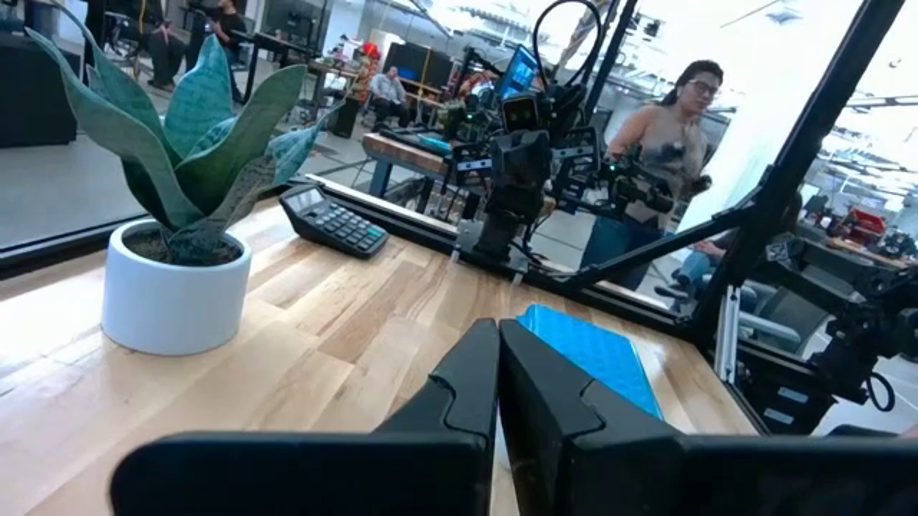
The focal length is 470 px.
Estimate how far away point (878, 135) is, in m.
3.935
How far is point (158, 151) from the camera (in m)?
0.284
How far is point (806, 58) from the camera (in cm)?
406.2
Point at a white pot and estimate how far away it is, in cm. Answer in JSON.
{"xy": [169, 303], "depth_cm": 33.4}
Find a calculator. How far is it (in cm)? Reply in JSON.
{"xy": [326, 222], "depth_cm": 66.2}
